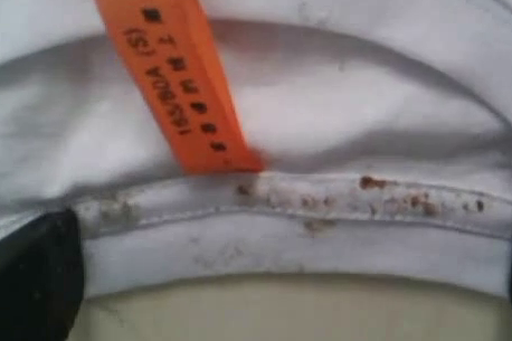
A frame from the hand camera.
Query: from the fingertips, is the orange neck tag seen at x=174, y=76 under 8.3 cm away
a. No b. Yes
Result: b. Yes
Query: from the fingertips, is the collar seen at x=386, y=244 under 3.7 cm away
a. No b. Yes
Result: b. Yes
